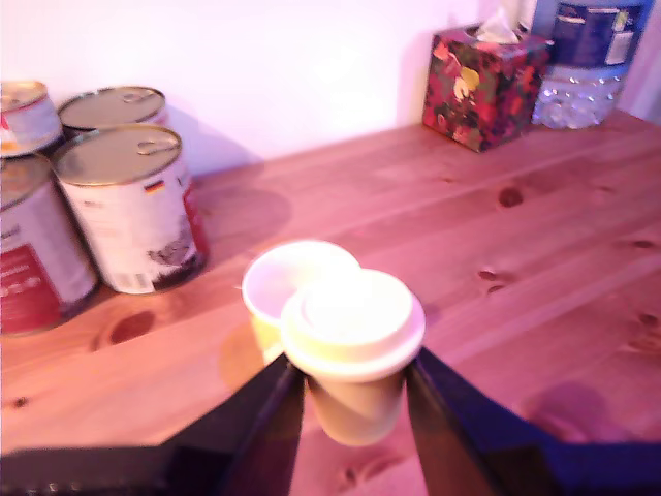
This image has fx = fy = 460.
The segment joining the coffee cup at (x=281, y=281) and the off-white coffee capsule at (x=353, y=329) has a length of 23.4 centimeters.
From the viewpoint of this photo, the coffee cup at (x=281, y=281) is 33.5 centimeters away.
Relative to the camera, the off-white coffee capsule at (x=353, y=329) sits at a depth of 10.5 centimeters.
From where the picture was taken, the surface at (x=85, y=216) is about 35.9 centimeters away.
